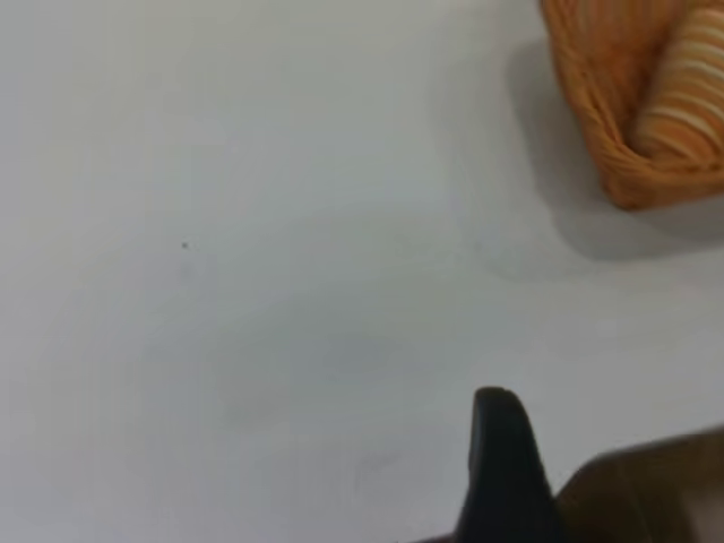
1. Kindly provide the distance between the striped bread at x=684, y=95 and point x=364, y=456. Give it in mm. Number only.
329
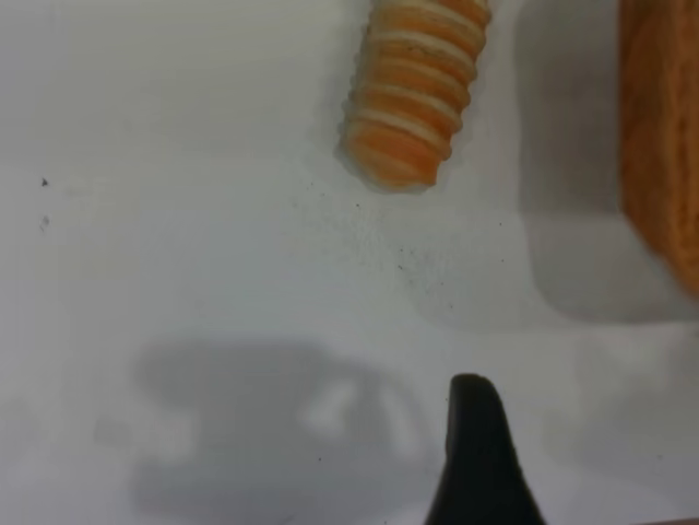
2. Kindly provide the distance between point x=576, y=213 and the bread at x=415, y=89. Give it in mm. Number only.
126
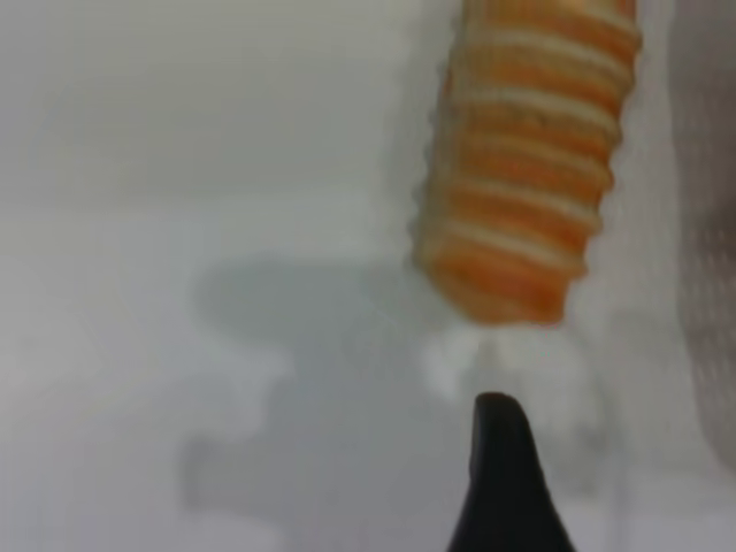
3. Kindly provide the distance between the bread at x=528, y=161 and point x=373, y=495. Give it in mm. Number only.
117
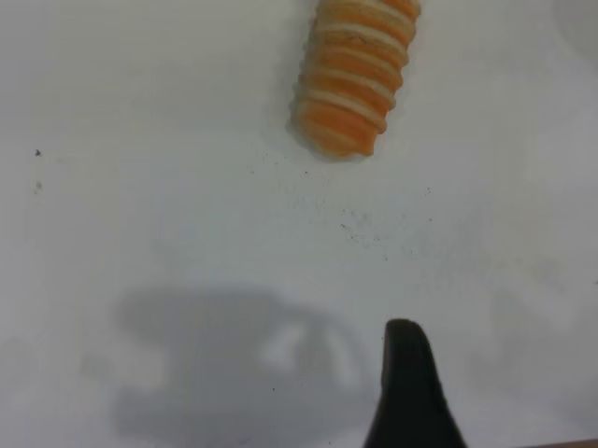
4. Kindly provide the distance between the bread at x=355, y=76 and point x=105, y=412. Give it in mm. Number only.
222
